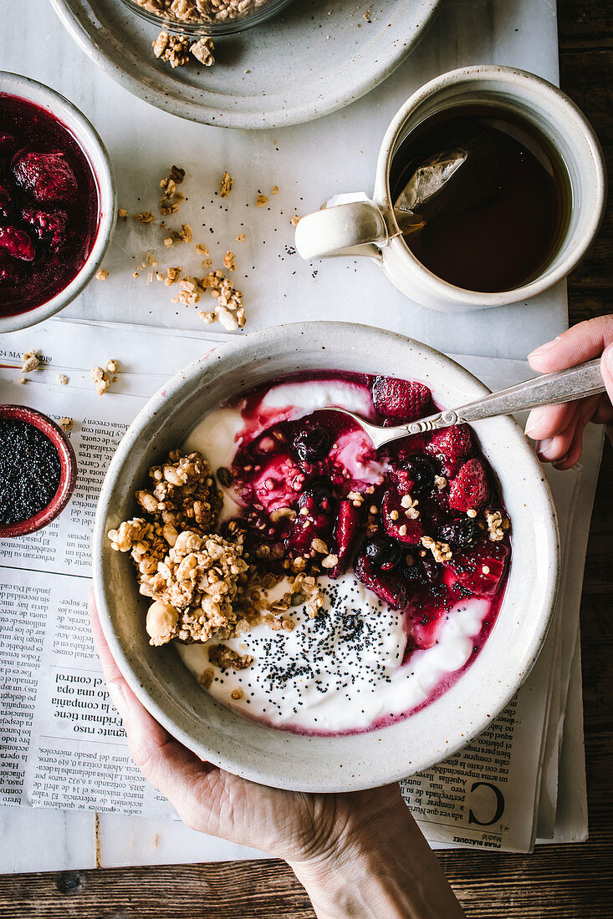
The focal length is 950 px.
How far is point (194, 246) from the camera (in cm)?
42.1
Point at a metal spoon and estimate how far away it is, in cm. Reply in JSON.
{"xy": [496, 403], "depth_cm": 35.1}
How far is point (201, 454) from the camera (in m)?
0.382
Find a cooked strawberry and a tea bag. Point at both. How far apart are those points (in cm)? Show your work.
Cooked strawberry: pixel (345, 535), depth ~ 37.6 cm
Tea bag: pixel (448, 180), depth ~ 39.1 cm
Gap across the image ~ 15.1 cm
Depth gap = 39.1 - 37.6 = 1.5 cm
Total distance = sqrt(gap across the image**2 + depth gap**2) = sqrt(15.1**2 + 1.5**2) = 15.2 cm
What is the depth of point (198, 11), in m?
0.377
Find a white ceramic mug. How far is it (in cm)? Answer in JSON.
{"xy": [378, 211], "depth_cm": 35.8}
